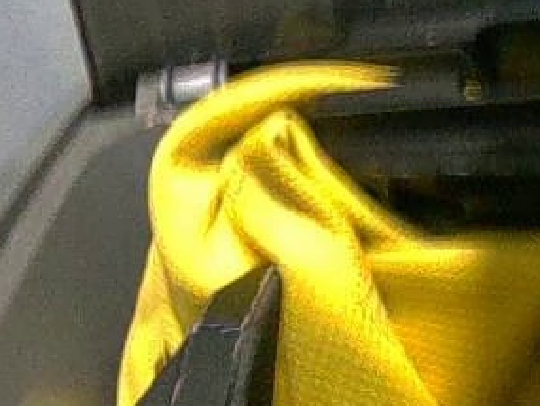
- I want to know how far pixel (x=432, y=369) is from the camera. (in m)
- From the viewpoint of this photo, pixel (x=432, y=369) is 0.104 m away.
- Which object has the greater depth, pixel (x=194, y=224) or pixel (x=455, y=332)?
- Between pixel (x=194, y=224) and pixel (x=455, y=332), the greater distance from the camera belongs to pixel (x=194, y=224).
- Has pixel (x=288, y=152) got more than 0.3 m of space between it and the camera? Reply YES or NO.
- NO.
